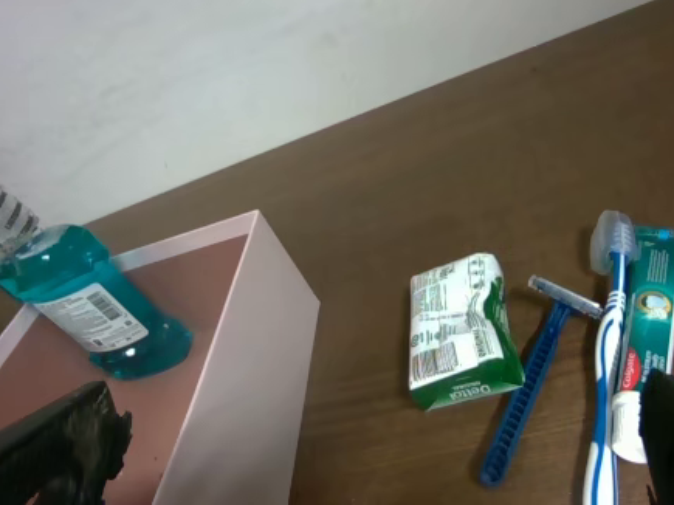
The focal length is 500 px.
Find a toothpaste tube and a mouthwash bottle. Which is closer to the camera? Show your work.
Toothpaste tube: at (657, 273), depth ≈ 26.3 cm
Mouthwash bottle: at (55, 270), depth ≈ 31.8 cm
Compare the depths: 26.3 < 31.8
Closer: toothpaste tube
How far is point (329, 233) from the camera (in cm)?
44.7
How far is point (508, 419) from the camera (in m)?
0.243
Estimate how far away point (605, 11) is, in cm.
55.4
